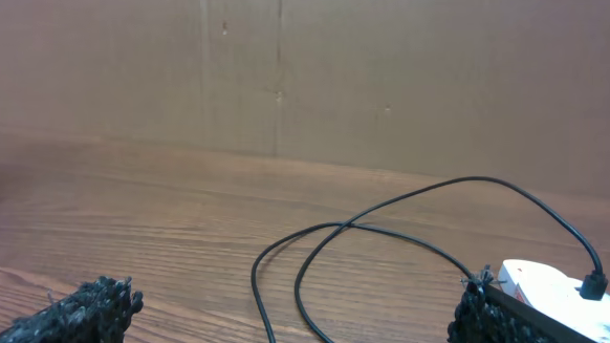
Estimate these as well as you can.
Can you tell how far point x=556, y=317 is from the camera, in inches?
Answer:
10.6 in.
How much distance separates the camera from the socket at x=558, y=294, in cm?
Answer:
28.4 cm.
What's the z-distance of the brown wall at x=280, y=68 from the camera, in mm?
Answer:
593 mm.
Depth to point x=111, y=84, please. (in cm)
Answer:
66.3 cm.
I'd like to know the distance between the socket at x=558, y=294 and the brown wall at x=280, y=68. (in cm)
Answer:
48.9 cm.
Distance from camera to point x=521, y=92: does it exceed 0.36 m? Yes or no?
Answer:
Yes.
